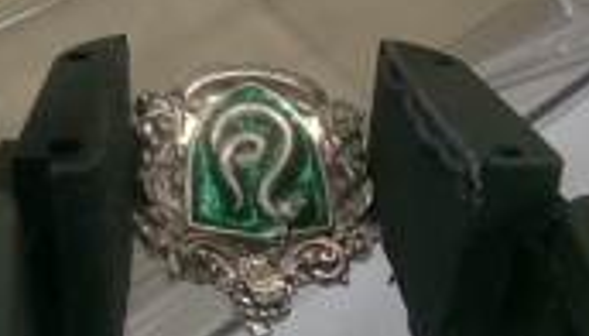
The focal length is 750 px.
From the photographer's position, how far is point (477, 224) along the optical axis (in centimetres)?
7.7

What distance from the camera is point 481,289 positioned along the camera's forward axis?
0.08m

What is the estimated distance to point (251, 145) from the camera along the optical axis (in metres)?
0.09

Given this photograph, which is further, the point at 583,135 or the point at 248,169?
the point at 583,135

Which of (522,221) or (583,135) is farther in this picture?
(583,135)

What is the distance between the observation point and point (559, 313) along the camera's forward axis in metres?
0.07

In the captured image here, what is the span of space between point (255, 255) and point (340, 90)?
0.16 meters

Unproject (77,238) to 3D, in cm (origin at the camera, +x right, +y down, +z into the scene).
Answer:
(-2.3, 0.7, 7.5)

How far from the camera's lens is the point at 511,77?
0.846 ft

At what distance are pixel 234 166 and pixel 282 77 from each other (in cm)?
1.5

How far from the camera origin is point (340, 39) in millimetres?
256

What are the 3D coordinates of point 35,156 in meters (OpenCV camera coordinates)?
(-0.027, -0.001, 0.074)

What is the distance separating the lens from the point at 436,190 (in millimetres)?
84

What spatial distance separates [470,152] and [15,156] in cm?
4.6

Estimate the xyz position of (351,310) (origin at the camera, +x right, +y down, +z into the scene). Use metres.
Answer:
(0.015, 0.038, 0.204)

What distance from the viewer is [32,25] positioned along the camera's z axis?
240 millimetres

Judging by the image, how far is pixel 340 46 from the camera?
255 millimetres

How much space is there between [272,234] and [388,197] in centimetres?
1.8

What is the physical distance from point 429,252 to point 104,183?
3.7cm

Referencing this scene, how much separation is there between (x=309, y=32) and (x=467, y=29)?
5.6cm
